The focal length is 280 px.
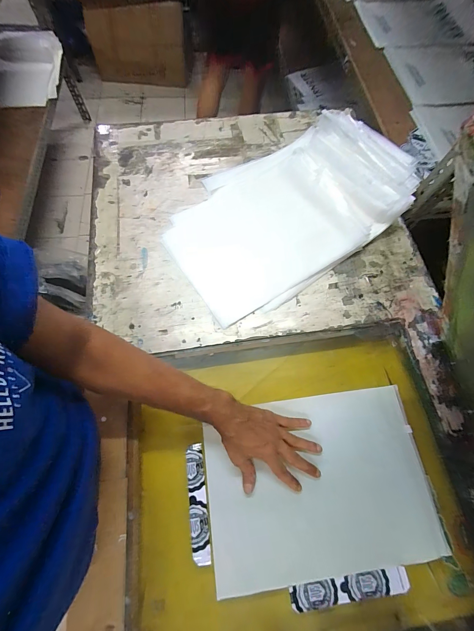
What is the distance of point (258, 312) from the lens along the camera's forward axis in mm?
559

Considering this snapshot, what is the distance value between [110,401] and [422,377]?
1.845ft

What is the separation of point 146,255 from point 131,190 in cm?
18.4

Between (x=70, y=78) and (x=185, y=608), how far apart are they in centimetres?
229.4

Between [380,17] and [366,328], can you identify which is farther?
[380,17]

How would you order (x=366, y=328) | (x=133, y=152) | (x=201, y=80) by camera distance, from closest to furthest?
(x=366, y=328), (x=133, y=152), (x=201, y=80)

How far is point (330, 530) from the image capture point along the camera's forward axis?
43.3 cm

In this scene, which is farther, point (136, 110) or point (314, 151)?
point (136, 110)

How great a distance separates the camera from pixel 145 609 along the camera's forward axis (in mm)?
383

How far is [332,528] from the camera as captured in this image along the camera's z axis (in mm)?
434

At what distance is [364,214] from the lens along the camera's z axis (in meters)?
0.600

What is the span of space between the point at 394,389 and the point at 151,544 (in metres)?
0.474

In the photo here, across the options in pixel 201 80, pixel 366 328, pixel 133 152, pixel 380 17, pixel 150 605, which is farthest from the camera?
pixel 201 80

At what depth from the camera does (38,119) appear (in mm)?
1304

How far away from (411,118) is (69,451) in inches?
38.62

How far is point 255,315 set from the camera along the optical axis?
556 mm

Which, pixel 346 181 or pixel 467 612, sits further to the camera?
pixel 346 181

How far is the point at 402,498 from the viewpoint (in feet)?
1.446

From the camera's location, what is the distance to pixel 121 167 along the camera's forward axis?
682 millimetres

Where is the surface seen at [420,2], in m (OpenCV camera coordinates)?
(0.570, -0.973, 0.869)

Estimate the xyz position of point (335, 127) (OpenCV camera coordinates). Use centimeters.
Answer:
(22.6, -43.3, 64.5)

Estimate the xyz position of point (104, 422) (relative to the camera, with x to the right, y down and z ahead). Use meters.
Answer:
(-0.226, 0.182, 0.477)

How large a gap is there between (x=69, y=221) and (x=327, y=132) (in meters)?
1.454
